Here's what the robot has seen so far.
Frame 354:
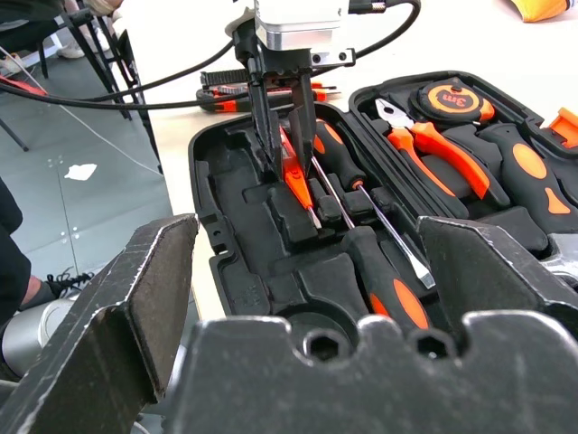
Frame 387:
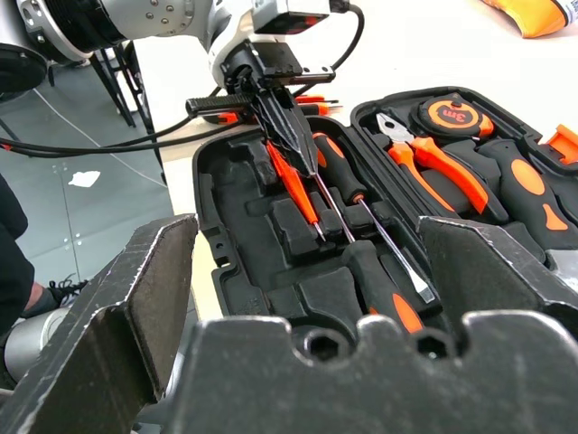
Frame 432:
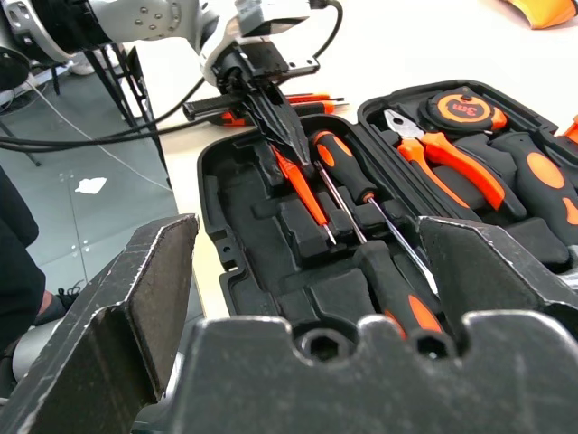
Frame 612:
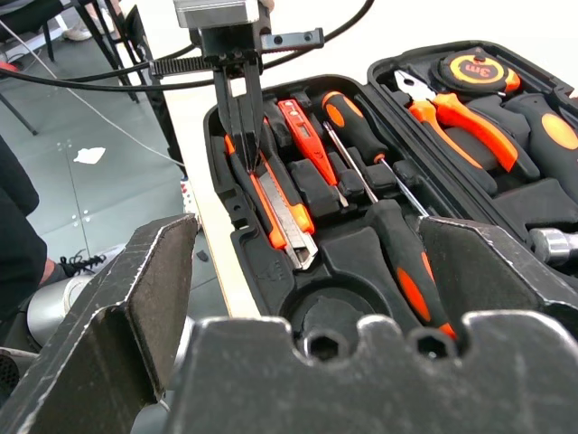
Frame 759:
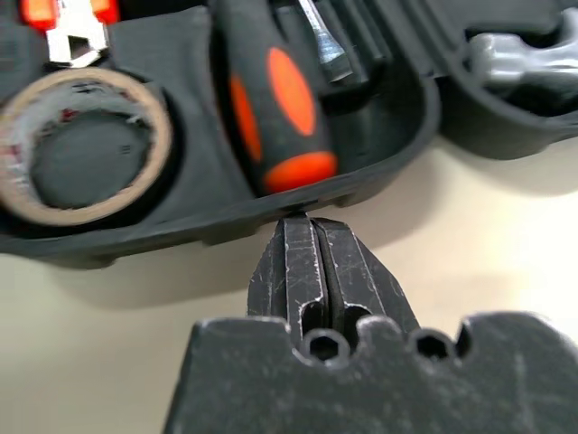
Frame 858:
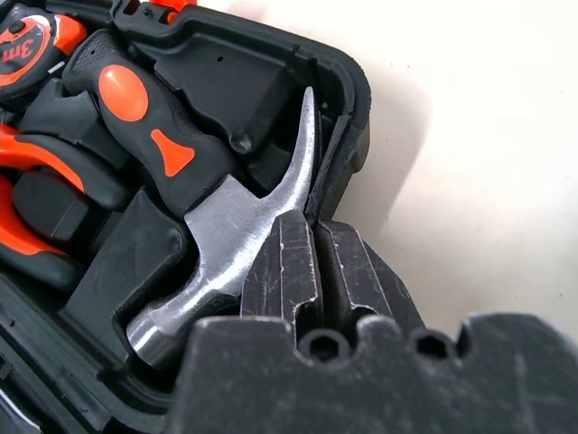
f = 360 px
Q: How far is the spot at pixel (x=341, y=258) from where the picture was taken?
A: 67 millimeters
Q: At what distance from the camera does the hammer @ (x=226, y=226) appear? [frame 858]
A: 98 millimeters
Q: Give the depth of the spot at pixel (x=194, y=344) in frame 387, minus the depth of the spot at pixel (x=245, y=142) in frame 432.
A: -266 millimeters
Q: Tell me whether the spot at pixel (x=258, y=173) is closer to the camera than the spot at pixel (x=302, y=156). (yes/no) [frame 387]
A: no
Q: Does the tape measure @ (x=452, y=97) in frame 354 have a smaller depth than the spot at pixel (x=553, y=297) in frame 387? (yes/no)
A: no
